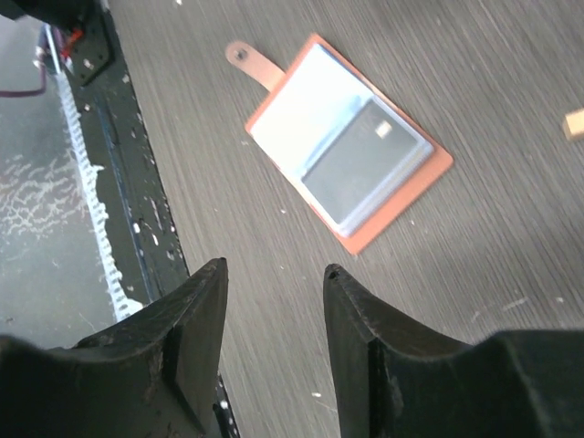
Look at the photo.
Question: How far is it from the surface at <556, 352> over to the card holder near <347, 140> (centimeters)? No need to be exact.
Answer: Approximately 29 centimeters.

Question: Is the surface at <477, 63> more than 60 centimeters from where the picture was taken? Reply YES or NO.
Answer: NO.

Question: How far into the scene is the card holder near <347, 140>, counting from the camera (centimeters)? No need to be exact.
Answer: That's 31 centimeters.

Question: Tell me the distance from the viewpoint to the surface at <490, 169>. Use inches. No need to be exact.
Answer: The camera is 11 inches from the surface at <490, 169>.

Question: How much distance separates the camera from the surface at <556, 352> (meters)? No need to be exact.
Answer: Roughly 0.03 meters from the viewpoint.

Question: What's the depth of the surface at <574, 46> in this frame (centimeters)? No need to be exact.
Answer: 25 centimeters or so.

